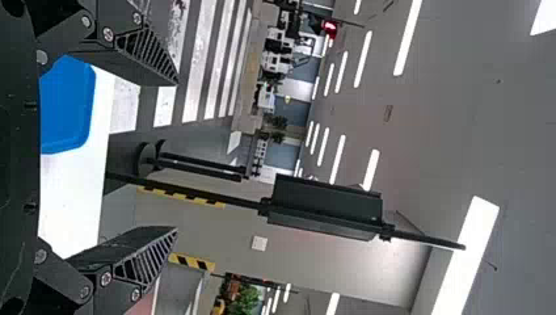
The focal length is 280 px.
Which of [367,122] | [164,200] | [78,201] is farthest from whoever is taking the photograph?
[367,122]

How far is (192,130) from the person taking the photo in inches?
137.37

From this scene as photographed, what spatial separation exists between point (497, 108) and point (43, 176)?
2.550 meters

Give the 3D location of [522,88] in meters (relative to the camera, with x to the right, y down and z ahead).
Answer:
(1.615, -0.446, 1.863)

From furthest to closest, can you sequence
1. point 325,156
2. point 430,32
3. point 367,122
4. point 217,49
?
point 325,156 > point 367,122 > point 217,49 > point 430,32

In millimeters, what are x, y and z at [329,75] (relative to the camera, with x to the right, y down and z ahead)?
(1477, -2329, 8204)

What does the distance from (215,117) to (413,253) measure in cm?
334.3

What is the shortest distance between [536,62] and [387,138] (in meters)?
2.138

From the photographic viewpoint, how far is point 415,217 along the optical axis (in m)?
2.826

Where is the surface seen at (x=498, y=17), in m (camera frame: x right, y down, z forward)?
(1.734, -1.090, 2.216)

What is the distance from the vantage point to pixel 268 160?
31.053 feet

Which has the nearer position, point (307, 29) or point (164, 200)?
point (164, 200)

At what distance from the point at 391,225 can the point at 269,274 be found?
125.7cm

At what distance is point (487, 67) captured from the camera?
87.87 inches

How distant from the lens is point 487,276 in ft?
5.962

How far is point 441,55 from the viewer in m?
2.946

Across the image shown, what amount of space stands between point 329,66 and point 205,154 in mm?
5490

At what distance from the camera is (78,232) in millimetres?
568

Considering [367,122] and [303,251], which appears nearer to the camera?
[303,251]

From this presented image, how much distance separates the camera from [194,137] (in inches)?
144.12

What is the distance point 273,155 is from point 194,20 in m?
6.768

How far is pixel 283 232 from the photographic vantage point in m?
2.413

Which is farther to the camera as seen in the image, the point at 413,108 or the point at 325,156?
the point at 325,156
